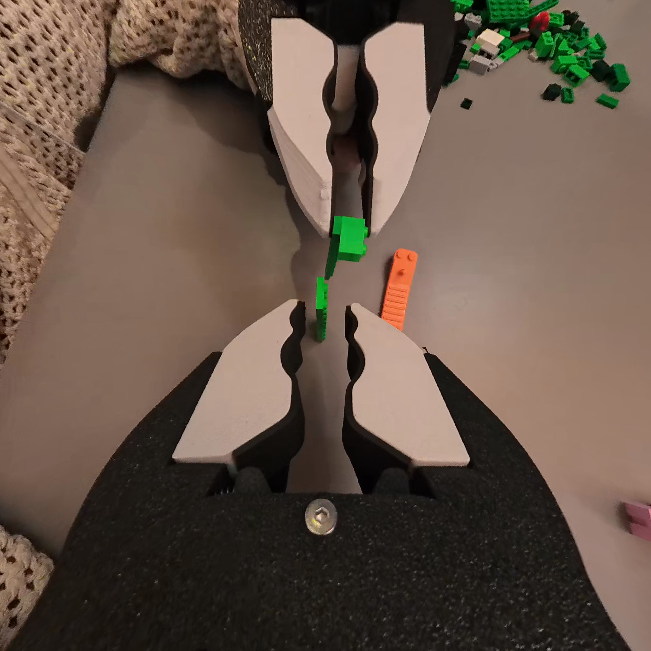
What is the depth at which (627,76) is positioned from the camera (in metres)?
0.250

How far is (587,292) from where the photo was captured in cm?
19.7

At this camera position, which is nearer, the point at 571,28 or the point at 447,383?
the point at 447,383

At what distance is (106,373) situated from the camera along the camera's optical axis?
0.582ft

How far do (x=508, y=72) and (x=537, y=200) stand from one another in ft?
0.478

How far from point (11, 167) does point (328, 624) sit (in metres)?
0.261

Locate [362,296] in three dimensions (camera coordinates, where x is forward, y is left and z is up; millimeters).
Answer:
(195, -26, 20)

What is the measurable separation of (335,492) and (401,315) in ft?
0.379

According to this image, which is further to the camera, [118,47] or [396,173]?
[118,47]

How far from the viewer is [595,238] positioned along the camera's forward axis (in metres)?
0.210

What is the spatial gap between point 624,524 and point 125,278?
0.346 meters

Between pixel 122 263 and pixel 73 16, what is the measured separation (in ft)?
0.602

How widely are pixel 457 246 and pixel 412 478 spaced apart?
19.0 centimetres

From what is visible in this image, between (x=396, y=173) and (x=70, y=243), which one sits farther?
(x=70, y=243)

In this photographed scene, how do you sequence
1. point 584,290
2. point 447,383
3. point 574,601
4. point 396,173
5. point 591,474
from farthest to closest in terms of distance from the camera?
point 584,290 → point 591,474 → point 396,173 → point 447,383 → point 574,601

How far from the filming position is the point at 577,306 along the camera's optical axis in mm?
194

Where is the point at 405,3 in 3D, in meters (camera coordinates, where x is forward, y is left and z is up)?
(0.119, -0.034, 0.139)

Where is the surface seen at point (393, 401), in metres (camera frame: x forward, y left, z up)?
(0.077, -0.019, -0.021)

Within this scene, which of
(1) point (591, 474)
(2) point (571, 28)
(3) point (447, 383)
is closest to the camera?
(3) point (447, 383)

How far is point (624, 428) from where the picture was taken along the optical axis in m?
0.170

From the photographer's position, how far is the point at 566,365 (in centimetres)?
18.2

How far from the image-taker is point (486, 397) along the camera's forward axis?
0.175 metres

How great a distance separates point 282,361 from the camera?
92mm
